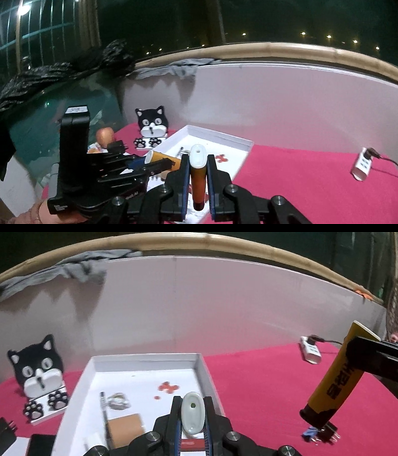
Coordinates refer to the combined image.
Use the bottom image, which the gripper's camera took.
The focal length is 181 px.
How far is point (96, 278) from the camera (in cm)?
27.6
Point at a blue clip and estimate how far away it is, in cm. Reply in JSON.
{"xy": [309, 432], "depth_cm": 25.5}
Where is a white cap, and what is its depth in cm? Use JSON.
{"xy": [192, 416], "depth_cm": 9.2}
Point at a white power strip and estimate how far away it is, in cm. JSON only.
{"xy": [311, 349], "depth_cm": 46.8}
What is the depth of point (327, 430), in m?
0.239
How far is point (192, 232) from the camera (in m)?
0.331
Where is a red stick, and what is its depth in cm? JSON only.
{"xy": [193, 443], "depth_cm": 24.5}
